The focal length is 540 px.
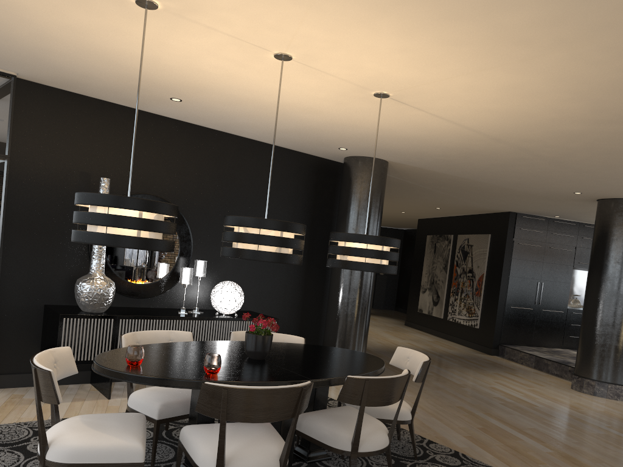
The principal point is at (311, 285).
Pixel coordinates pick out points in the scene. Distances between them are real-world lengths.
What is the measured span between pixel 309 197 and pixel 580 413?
412 centimetres

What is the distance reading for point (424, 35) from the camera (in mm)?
2910

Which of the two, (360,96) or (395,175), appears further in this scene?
(395,175)

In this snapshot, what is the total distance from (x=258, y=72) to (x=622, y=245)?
5.84 m

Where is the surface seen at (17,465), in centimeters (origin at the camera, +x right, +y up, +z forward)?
(-179, -110, 327)

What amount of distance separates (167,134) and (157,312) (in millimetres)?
1836

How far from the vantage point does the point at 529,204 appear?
8.81 m

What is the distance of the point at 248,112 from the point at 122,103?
4.13 ft

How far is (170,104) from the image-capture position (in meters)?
5.00

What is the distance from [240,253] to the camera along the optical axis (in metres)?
3.27

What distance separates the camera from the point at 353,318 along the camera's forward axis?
6491mm

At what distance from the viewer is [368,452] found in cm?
332

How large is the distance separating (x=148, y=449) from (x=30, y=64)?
311 cm

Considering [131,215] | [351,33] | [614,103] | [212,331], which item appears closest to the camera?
[131,215]

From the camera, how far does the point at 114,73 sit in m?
4.23

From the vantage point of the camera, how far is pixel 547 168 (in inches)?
234

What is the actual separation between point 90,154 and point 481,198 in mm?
6134

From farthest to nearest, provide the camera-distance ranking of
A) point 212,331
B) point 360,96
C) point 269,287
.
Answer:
1. point 269,287
2. point 212,331
3. point 360,96

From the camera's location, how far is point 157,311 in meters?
5.39

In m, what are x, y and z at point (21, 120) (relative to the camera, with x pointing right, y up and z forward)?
(-2.53, 1.44, 4.69)

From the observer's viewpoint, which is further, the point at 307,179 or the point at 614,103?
the point at 307,179

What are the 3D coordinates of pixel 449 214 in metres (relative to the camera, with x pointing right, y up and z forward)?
(3.01, 1.55, 11.75)

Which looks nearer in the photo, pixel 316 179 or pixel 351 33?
pixel 351 33
